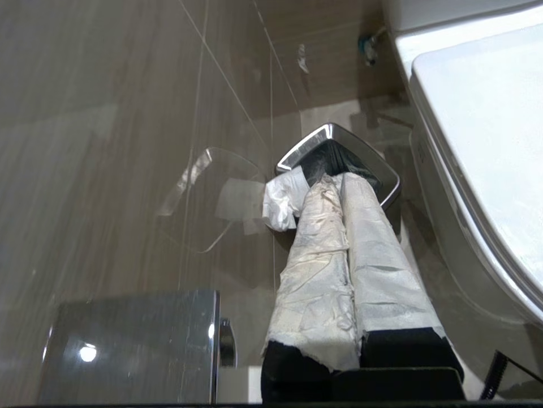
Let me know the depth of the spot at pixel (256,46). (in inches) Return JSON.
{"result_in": 32.9}
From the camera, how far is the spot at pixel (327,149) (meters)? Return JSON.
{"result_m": 0.777}
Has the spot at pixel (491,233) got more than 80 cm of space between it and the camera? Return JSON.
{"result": false}
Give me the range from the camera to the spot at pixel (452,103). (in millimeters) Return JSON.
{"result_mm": 506}
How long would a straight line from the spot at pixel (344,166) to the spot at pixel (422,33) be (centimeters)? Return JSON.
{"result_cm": 30.5}
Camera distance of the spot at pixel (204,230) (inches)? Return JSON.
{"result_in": 17.8}
